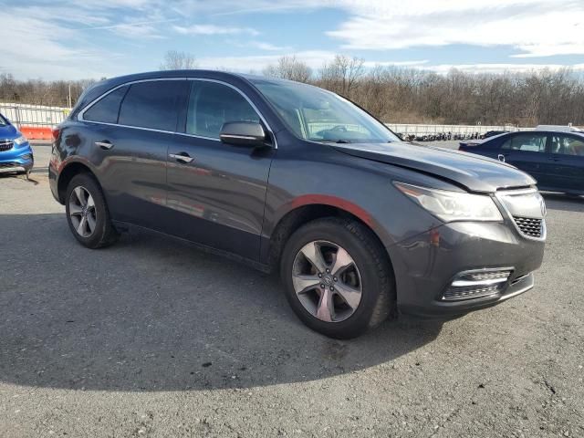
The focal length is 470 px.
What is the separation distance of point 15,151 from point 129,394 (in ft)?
29.3

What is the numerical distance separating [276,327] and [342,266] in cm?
71

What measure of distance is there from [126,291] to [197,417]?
73.5 inches

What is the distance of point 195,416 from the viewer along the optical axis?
2.34 metres

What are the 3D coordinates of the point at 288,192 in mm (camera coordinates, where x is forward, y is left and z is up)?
(3285, 22, 189)

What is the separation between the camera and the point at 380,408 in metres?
2.47

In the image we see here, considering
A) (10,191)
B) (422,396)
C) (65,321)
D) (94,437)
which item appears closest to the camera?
(94,437)

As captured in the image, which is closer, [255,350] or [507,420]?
[507,420]

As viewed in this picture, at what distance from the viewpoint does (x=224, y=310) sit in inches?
142

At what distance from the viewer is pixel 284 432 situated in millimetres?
2246

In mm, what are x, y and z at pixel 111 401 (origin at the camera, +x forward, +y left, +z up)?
(2430, 937, -951)

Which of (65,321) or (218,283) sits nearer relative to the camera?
(65,321)

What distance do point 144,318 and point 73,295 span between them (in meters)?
0.81

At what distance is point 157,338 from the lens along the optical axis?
3113 millimetres

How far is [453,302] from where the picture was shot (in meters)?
2.81

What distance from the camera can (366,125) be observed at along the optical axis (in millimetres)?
4273

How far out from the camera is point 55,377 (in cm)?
263

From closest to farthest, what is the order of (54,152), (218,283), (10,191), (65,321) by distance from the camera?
(65,321) < (218,283) < (54,152) < (10,191)

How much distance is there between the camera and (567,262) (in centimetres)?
533

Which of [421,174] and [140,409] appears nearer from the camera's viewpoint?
[140,409]

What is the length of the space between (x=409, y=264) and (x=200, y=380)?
4.55 feet

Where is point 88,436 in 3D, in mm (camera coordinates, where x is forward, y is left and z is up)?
(2168, 946, -1010)

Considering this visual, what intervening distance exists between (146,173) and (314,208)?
1.84 metres
